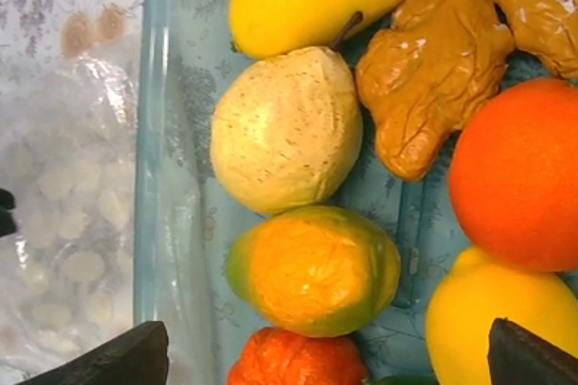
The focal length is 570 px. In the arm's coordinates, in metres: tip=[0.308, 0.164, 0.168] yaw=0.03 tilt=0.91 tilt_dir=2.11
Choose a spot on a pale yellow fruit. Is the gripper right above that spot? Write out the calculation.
Pale yellow fruit: at (285, 128)
Going straight down, the gripper lands at: (462, 283)
Gap right in the picture ≈ -0.079 m
Gap up in the picture ≈ 0.065 m
Picture right, in the arm's axes = (cos(yaw), sin(yaw)) = (cos(0.03), sin(0.03)) = (1.000, 0.030)
Picture up, in the arm's axes = (-sin(yaw), cos(yaw)) = (-0.030, 1.000)
Move = gap right · picture right + gap up · picture up = -0.079 · (1.000, 0.030) + 0.065 · (-0.030, 1.000) = (-0.081, 0.063) m
New position = tip + move = (0.308, 0.164) + (-0.081, 0.063) = (0.227, 0.227) m
Distance to move = √((-0.081)² + 0.063²) = 0.103 m
Lined up (within 0.02 m)? 0.103 ≥ 0.02, so no
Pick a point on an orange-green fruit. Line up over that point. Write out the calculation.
Orange-green fruit: at (318, 268)
Going straight down, the gripper lands at: (462, 283)
Gap right in the picture ≈ -0.058 m
Gap up in the picture ≈ 0.004 m
Picture right, in the arm's axes = (cos(yaw), sin(yaw)) = (cos(0.03), sin(0.03)) = (1.000, 0.030)
Picture up, in the arm's axes = (-sin(yaw), cos(yaw)) = (-0.030, 1.000)
Move = gap right · picture right + gap up · picture up = -0.058 · (1.000, 0.030) + 0.004 · (-0.030, 1.000) = (-0.058, 0.002) m
New position = tip + move = (0.308, 0.164) + (-0.058, 0.002) = (0.250, 0.166) m
Distance to move = √((-0.058)² + 0.002²) = 0.058 m
Lined up to begin with (within 0.02 m)? 0.058 ≥ 0.02, so no
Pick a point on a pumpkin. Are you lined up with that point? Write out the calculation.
Pumpkin: at (295, 384)
Going straight down, the gripper lands at: (462, 283)
Gap right in the picture ≈ -0.086 m
Gap up in the picture ≈ -0.058 m
Picture right, in the arm's axes = (cos(yaw), sin(yaw)) = (cos(0.03), sin(0.03)) = (1.000, 0.030)
Picture up, in the arm's axes = (-sin(yaw), cos(yaw)) = (-0.030, 1.000)
Move = gap right · picture right + gap up · picture up = -0.086 · (1.000, 0.030) + (-0.058) · (-0.030, 1.000) = (-0.084, -0.061) m
New position = tip + move = (0.308, 0.164) + (-0.084, -0.061) = (0.224, 0.103) m
Distance to move = √((-0.084)² + (-0.061)²) = 0.104 m
Lined up (within 0.02 m)? 0.104 ≥ 0.02, so no
